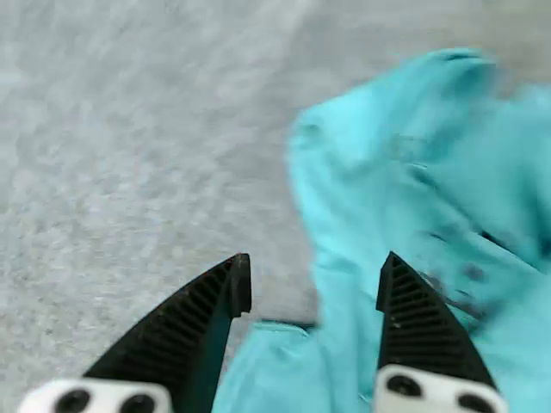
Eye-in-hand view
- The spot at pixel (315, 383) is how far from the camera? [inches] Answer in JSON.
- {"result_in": 9.6}
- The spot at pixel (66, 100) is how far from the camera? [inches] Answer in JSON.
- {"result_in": 7.9}
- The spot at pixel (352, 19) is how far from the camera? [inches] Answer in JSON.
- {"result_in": 7.9}
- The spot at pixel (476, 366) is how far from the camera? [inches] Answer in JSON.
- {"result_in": 3.2}
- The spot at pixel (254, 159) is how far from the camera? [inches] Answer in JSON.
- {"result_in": 8.4}
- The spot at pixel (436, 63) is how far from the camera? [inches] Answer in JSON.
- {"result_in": 8.0}
